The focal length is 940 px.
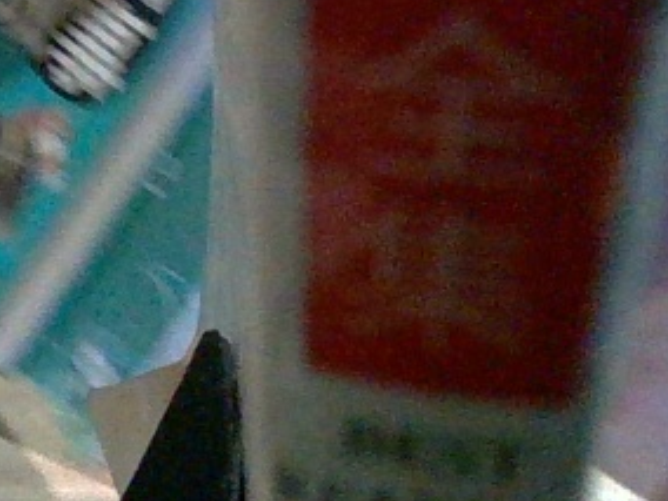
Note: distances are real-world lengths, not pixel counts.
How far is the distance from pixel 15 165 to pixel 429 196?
30.3 cm

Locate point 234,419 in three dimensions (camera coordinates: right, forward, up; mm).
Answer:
(-9, 84, -15)

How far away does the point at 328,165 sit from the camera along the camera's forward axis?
6.2 centimetres

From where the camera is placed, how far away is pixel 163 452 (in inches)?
3.14

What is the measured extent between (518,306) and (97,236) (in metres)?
0.304

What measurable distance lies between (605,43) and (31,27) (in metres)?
0.319

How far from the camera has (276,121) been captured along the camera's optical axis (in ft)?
0.213

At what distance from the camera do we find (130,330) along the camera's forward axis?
34.6cm

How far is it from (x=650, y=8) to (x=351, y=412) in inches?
1.24

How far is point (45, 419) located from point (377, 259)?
1.050 ft

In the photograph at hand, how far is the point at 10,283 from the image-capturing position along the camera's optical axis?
33.1cm

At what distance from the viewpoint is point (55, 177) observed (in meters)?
0.327

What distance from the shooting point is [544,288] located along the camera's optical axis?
0.200 feet

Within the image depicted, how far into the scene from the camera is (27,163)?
0.333 m

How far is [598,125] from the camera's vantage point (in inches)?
2.29

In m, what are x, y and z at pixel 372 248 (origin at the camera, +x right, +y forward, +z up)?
(0.002, 0.062, 0.000)

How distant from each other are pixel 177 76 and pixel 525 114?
0.281 metres

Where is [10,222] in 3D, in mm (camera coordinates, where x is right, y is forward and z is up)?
(-118, 332, 10)
